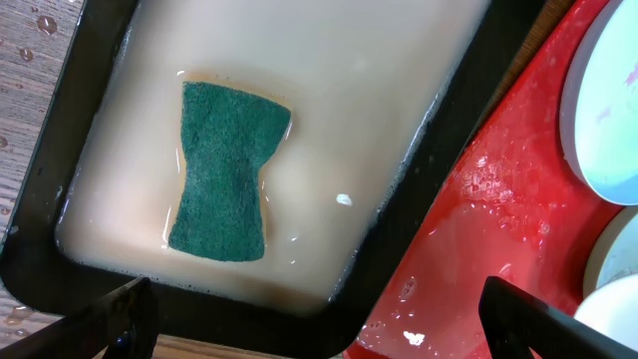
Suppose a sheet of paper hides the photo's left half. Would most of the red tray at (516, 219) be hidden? No
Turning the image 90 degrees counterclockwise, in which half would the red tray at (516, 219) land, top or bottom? Top
